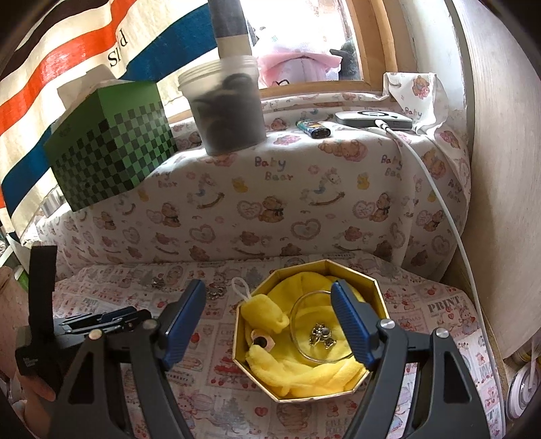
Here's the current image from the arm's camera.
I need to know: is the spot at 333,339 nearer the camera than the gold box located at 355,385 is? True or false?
False.
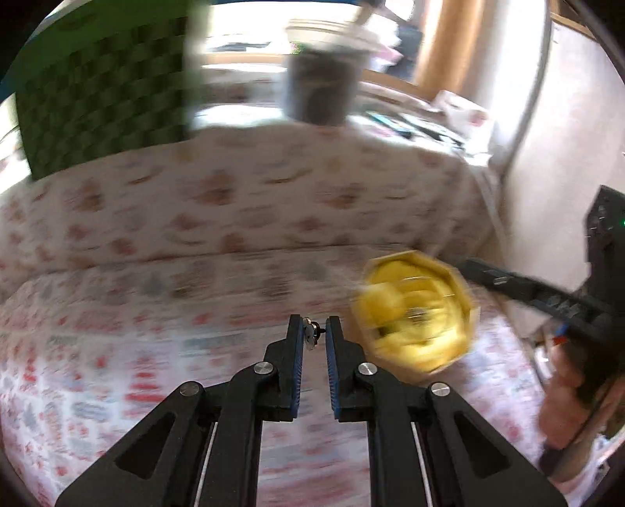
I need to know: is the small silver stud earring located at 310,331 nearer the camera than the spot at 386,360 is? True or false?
True.
